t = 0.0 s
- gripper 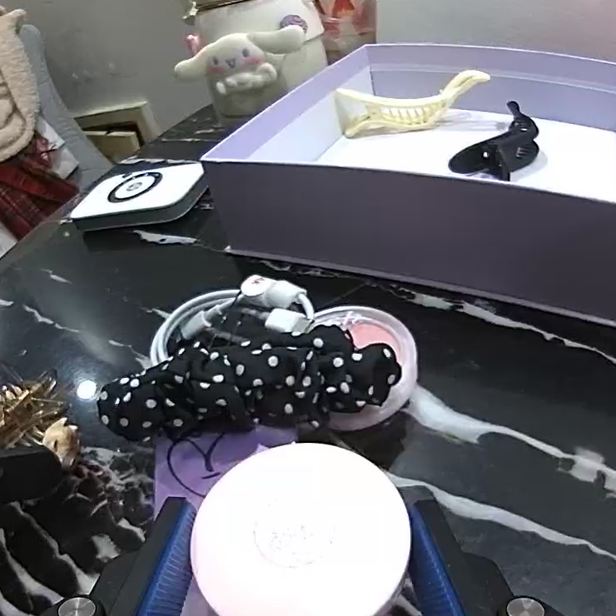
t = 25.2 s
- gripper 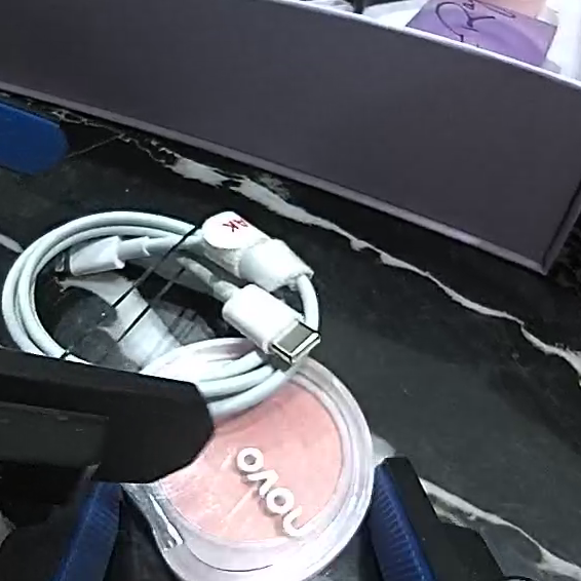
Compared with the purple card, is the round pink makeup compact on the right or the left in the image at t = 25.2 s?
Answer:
Left.
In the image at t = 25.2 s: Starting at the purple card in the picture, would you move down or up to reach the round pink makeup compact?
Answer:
Down.
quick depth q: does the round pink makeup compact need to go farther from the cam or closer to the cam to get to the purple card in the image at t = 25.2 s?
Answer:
Farther.
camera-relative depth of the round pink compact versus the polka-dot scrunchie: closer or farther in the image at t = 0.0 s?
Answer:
Closer.
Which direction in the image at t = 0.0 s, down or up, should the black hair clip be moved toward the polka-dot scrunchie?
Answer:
Down.
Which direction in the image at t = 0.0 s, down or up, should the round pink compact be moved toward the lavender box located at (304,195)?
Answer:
Up.
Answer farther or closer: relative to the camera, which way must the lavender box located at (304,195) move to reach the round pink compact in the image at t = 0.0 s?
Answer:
Closer.
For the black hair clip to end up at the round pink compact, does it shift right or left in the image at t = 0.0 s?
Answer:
Left.
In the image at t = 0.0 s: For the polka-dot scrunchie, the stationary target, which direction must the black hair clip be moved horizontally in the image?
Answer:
Left.
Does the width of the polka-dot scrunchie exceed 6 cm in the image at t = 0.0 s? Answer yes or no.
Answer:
No.
